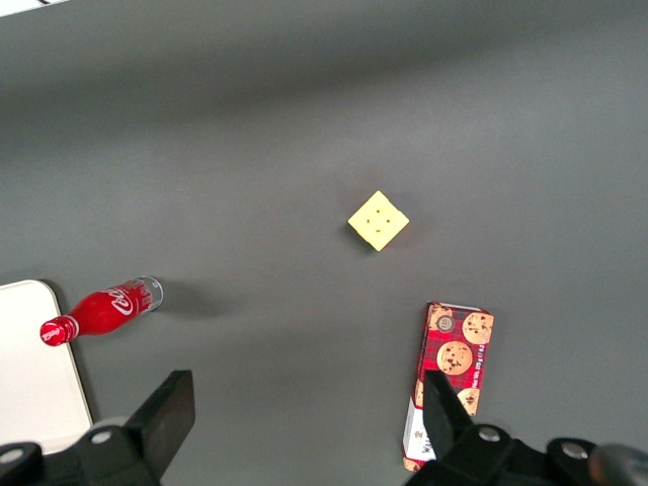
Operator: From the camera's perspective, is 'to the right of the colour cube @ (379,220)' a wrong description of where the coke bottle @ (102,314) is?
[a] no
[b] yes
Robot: b
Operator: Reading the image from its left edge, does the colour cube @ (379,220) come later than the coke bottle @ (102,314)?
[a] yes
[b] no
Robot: a
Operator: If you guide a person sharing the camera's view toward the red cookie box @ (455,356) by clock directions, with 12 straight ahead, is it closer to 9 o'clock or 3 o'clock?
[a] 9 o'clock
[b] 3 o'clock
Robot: b
